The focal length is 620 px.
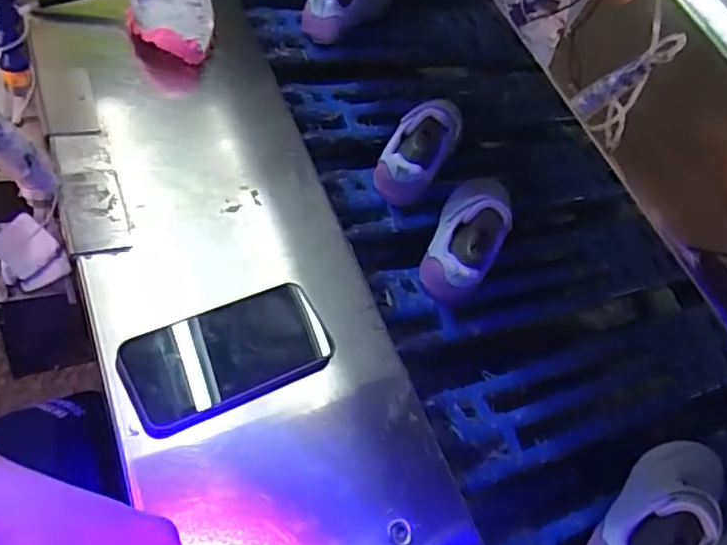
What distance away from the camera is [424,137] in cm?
67.6

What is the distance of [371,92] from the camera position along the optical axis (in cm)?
82.9

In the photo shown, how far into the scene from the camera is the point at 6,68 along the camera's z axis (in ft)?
1.93

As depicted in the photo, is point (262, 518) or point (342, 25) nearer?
point (262, 518)

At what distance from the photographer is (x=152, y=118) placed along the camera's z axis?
639 mm

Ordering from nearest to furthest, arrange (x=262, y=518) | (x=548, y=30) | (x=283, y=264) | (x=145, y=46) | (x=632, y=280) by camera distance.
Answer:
1. (x=262, y=518)
2. (x=283, y=264)
3. (x=145, y=46)
4. (x=632, y=280)
5. (x=548, y=30)

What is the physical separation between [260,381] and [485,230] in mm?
272

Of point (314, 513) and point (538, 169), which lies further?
point (538, 169)

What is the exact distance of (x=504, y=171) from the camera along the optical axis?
0.79m

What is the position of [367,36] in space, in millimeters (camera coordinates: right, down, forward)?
(6, -330, 871)

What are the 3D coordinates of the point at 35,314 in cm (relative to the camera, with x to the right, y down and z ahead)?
(-30.1, 3.9, 56.4)

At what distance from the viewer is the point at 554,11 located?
3.423 ft

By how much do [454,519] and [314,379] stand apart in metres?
0.16

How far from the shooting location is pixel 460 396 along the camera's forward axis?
1.945 feet

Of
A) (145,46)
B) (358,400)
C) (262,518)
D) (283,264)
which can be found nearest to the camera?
(262,518)

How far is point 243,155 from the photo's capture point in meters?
0.64

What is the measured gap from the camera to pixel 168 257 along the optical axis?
1.797ft

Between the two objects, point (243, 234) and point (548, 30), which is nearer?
point (243, 234)

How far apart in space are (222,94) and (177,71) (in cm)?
5.3

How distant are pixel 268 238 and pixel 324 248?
5.6 centimetres

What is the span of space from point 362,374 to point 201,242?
0.19 m

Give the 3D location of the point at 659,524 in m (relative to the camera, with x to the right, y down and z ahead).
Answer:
(0.249, 0.212, 0.512)

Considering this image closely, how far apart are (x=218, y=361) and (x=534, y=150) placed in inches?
22.23
